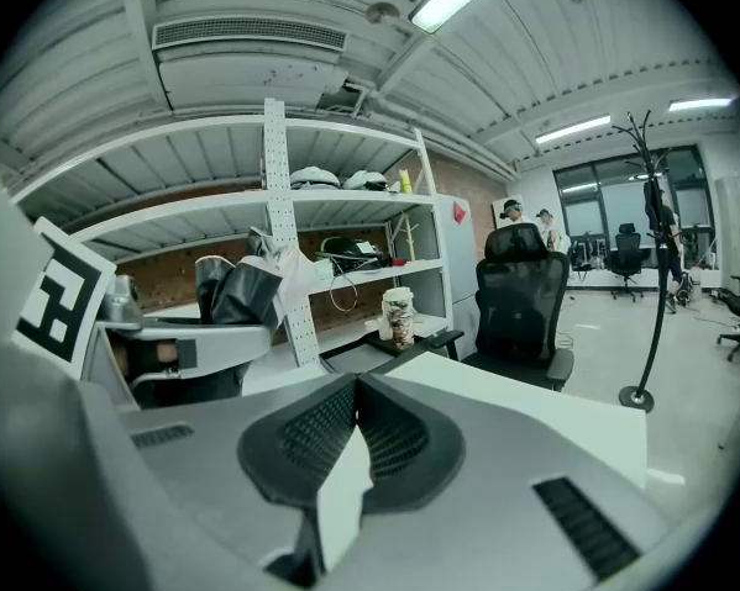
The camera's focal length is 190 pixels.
- sensor-to-point at <482, 226> distance (cm): 272.3
- the point at <526, 311> camera distance (cm): 79.8
- estimated depth of the point at <405, 279> (cm): 163.9
- camera depth of the point at <512, 354> (cm): 86.7
- the point at <231, 210> distance from lens (cm): 68.0
